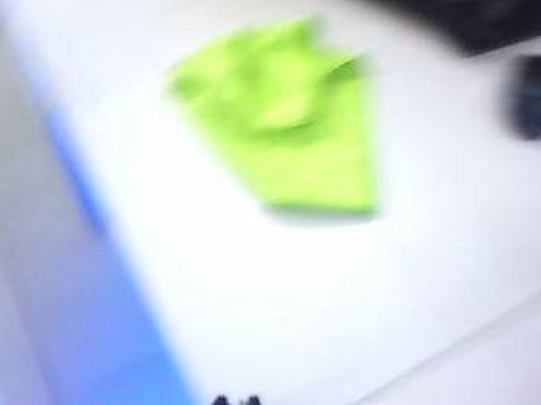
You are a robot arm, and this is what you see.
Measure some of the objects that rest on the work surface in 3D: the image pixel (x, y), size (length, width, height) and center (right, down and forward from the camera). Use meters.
1. lime green cloth: [286, 110]; [0.218, 0.154, 0.036]; [0.027, -0.081, 0.616] m

